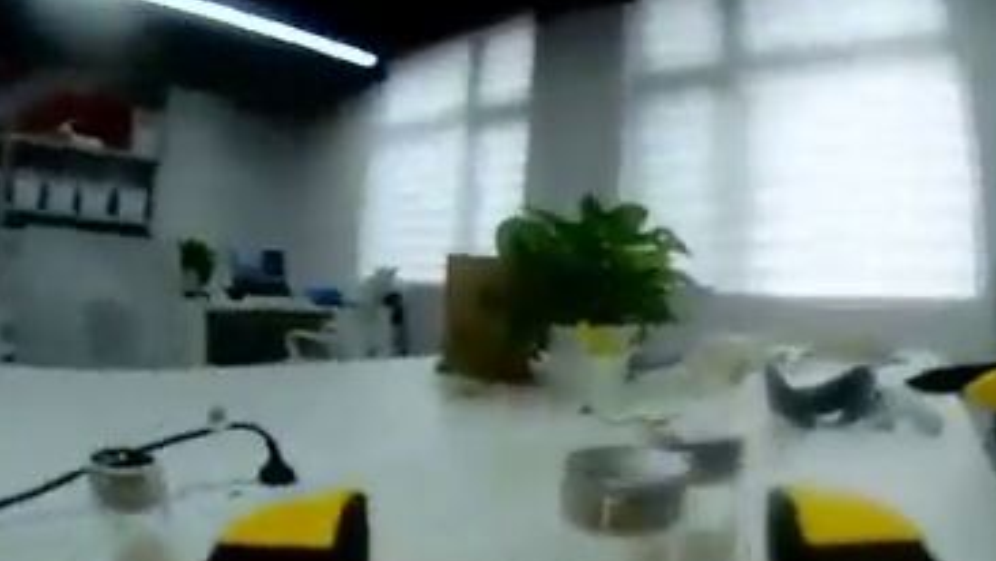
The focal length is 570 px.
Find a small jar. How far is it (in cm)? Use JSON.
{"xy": [624, 491], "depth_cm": 21.1}
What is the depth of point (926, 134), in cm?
207.3
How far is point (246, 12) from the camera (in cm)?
299.9
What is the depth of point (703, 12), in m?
2.75
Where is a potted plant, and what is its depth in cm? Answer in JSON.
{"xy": [594, 279], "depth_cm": 99.6}
